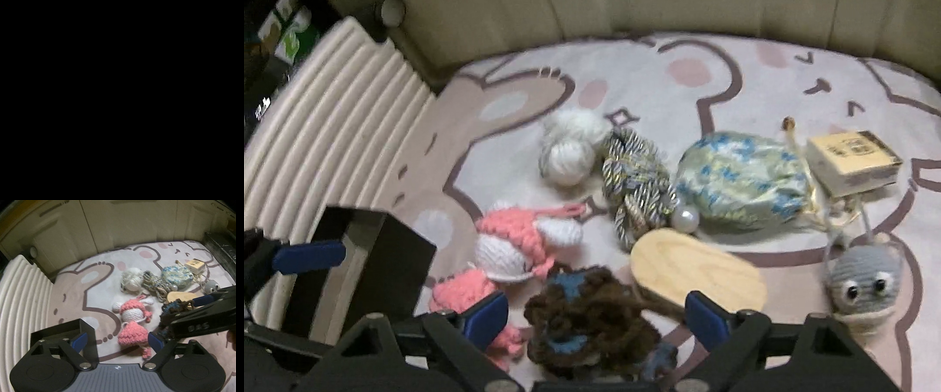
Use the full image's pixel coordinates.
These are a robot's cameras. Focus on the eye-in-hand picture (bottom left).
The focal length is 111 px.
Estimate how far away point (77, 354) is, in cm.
7.1
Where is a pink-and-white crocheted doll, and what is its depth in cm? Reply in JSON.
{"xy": [132, 318], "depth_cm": 21.6}
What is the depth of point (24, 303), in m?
0.224
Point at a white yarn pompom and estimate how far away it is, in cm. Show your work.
Pixel: (132, 280)
Edges: (130, 291), (134, 267)
Size in the image = sqrt((134 - 130)^2 + (291 - 267)^2) = 24 px
True size: about 6.2 cm
Distance = focal length * true size / size in the image = 111 * 6.2 / 24 = 28.7 cm
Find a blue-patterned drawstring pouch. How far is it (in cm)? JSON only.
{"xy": [177, 276], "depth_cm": 26.1}
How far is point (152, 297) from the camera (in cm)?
27.3
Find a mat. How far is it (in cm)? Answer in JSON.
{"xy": [94, 294], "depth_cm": 30.9}
